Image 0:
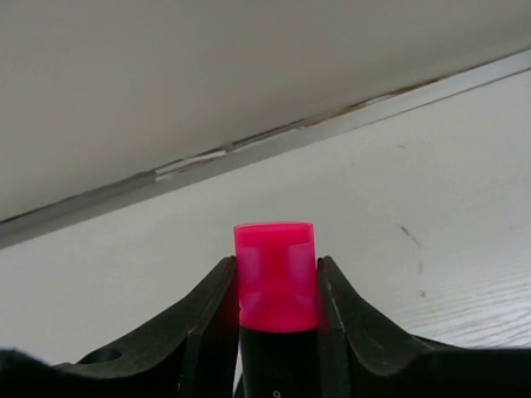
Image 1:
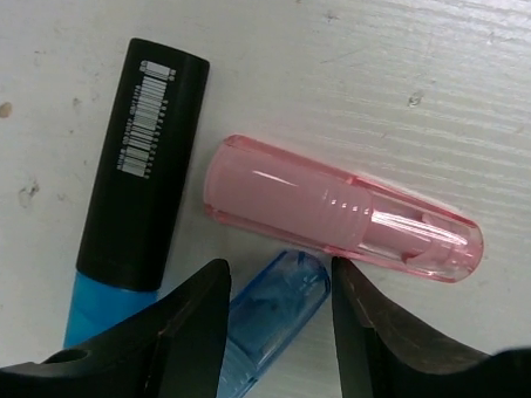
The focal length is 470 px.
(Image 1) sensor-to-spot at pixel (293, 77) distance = 14 centimeters.
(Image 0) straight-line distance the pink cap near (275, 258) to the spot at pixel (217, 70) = 32 centimeters.
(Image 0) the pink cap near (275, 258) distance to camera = 13 centimeters.
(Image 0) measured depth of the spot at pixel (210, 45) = 40 centimeters.
